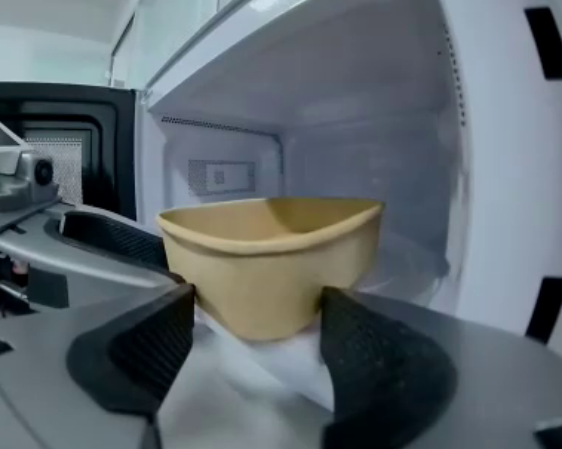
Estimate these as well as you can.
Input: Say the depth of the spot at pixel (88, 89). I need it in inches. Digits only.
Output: 6.5
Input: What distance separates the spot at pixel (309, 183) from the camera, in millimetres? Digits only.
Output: 401
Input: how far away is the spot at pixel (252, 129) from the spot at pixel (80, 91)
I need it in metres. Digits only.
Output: 0.257
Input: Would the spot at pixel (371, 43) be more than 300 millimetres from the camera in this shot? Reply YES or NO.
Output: NO.
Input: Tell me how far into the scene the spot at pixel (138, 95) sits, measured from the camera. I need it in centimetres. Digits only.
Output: 20.4
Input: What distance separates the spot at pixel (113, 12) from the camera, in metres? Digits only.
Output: 1.387
